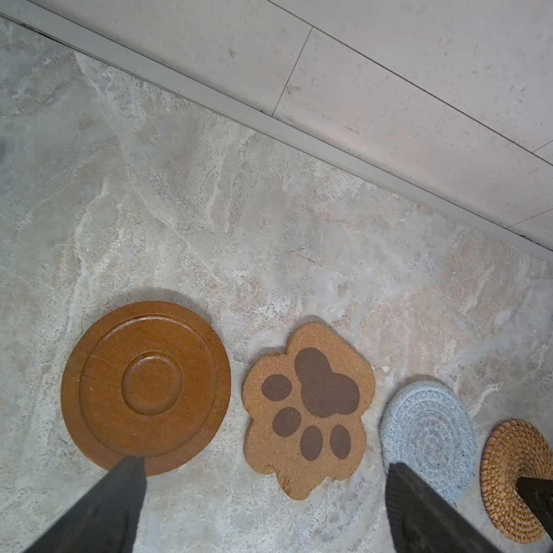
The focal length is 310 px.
If I add a logo on one half, which half keeps it off the brown disc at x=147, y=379, left or right?
right

If you stood in front of the camera, facing it, which way, left or right, would you turn your head to look straight at the brown disc?
right

If a marble started at the patterned round coaster at x=519, y=455 and rolled straight toward the right edge of the photo, would it cross the photo's centre line?
no

